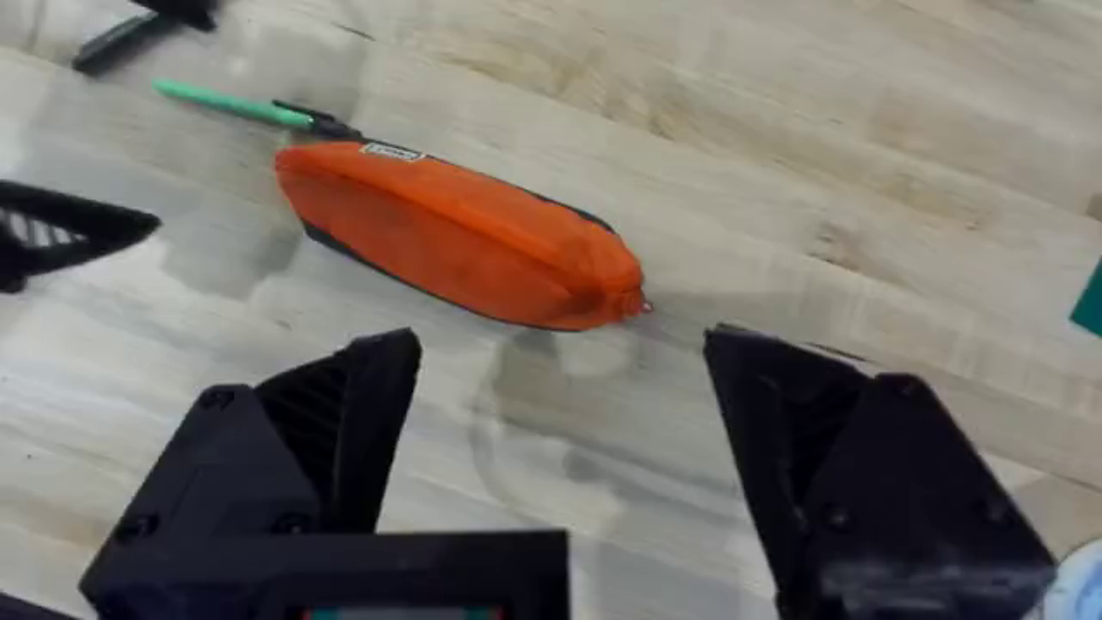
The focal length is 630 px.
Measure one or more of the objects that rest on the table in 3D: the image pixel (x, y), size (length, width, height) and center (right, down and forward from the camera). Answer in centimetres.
1. orange pencil case: [495, 248]; [22.9, 7.8, 9.5]; [-5.5, -4.4, 39.4] cm

